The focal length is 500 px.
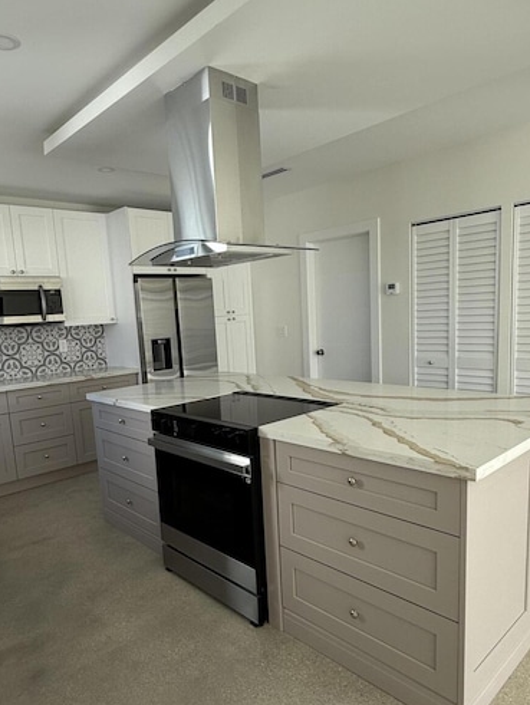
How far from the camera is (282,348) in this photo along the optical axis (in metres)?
5.59

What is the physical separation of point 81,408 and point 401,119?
3.39 metres

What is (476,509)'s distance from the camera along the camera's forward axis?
152 cm

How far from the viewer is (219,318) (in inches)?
208

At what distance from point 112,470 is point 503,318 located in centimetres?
303

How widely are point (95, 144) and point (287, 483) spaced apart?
229 centimetres

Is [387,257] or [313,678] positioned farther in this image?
[387,257]

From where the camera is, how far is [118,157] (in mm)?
3270

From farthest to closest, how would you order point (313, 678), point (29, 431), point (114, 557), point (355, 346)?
point (355, 346), point (29, 431), point (114, 557), point (313, 678)

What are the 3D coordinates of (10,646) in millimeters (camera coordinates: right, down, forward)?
(-1131, 1314, 2018)

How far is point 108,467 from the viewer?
314cm

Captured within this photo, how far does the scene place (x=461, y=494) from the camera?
147 cm

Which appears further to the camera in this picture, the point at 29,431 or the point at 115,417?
the point at 29,431

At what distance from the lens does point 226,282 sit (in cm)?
536

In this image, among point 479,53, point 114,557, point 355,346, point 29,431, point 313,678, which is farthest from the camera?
point 355,346

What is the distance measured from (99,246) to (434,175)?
3028 millimetres

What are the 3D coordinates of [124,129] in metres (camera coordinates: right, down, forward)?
(-0.79, -1.21, 2.78)

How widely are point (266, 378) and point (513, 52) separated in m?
2.04

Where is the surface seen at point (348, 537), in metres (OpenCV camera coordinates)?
(0.30, 0.69, 1.80)

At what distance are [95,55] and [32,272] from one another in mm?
2563

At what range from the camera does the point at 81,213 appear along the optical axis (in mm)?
4681

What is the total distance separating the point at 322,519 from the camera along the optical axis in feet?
6.15
